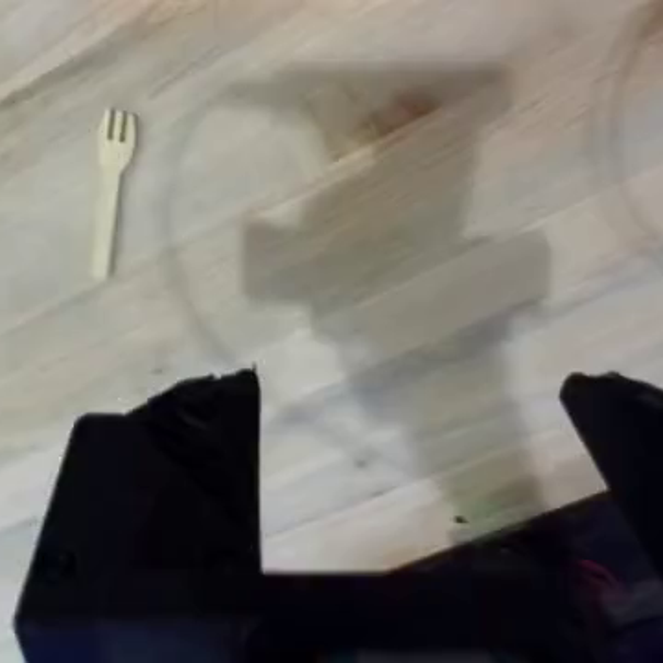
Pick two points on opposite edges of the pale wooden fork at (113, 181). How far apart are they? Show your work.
True size ~ 11.3 cm
Endpoints: (106, 277), (119, 110)
Size in pixels = sqrt((119 - 106)**2 + (277 - 110)**2) = 168 px
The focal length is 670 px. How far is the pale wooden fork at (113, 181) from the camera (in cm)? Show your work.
Distance from the camera = focal length * true size / size in pixels = 670 * 11.3 / 168 = 45.1 cm
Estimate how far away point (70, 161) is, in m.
0.458
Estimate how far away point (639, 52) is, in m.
0.401
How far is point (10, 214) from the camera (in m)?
0.472
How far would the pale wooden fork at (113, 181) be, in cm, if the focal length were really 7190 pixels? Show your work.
Distance from the camera = focal length * true size / size in pixels = 7190 * 11.3 / 168 = 483.6 cm
